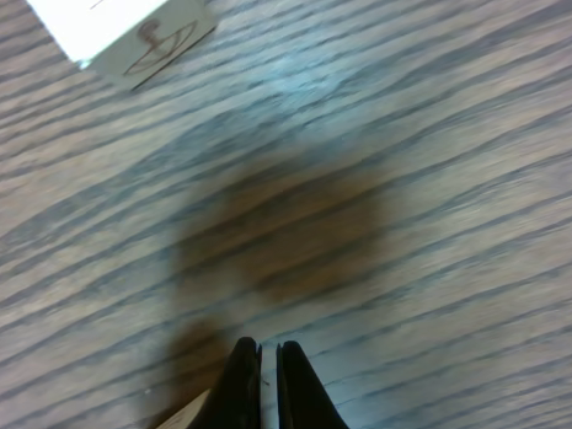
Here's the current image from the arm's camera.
(1) Estimate how far from the lens the spot at column 436, row 236 is.
Solution: 11.4 centimetres
(2) Distance of the spot at column 208, row 35 from the lens?
Solution: 10.9 centimetres
(3) Measure the straight-line distance from the spot at column 349, row 416 to the spot at column 208, row 35.
Solution: 11.9 centimetres
(4) Depth estimate for the spot at column 20, row 162, please.
Solution: 11.4 centimetres
(5) Find the depth of the spot at column 297, row 332.
Solution: 11.8 centimetres
(6) i need the depth for the spot at column 255, row 172
Solution: 11.3 centimetres
(7) Distance between the spot at column 255, row 172 and the spot at column 436, row 236 please
Solution: 5.5 centimetres
